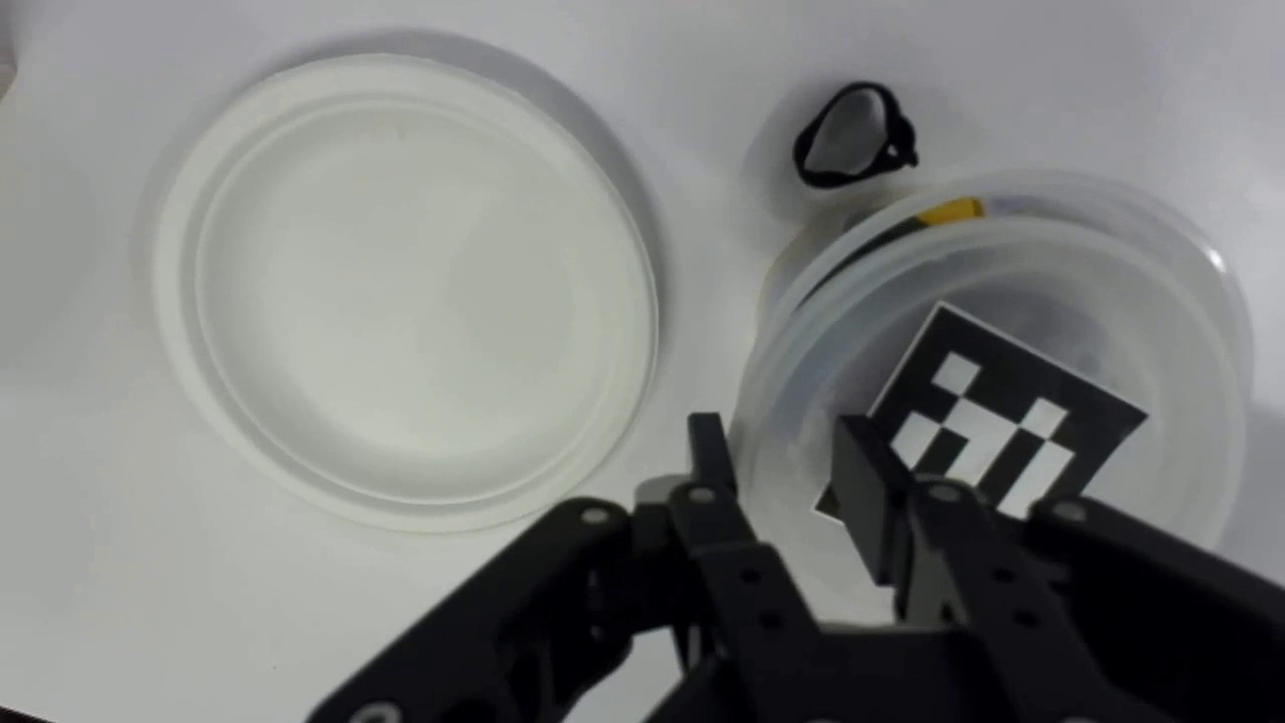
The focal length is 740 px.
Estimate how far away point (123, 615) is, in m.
0.280
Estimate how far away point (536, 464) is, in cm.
24.3
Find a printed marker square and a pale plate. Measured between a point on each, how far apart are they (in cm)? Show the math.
Printed marker square: pixel (979, 432), depth ≈ 17.0 cm
Pale plate: pixel (403, 291), depth ≈ 22.6 cm
Difference in the image plane ≈ 15.6 cm
Depth difference = 22.6 − 17.0 = 5.6 cm
Distance = √(difference in the image plane² + depth difference²) = √(15.6² + 5.6²) = 16.6 cm
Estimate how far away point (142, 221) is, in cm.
22.3
